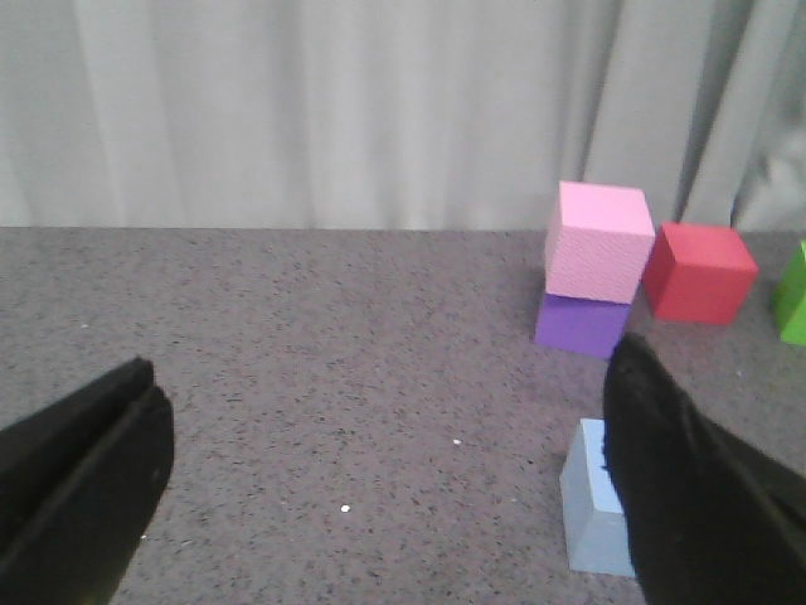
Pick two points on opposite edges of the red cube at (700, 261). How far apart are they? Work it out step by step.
Actual span ≈ 8.0 cm
Edge pixels: (696, 320), (704, 226)
Apparent span = √((704 - 696)² + (320 - 226)²) = 94 px
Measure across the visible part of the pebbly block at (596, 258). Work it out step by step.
Actual span ≈ 8.5 cm
Edge pixels: (592, 299), (606, 185)
Apparent span = √((606 - 592)² + (299 - 185)²) = 115 px
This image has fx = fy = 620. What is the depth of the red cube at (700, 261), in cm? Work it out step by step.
Distance = focal length × actual span / apparent span = 620 × 8.0 / 94 = 52.8 cm
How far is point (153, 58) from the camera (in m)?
0.506
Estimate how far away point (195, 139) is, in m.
0.549
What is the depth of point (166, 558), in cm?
34.4
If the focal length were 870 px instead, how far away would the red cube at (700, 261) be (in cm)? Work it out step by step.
Distance = focal length × actual span / apparent span = 870 × 8.0 / 94 = 74.0 cm
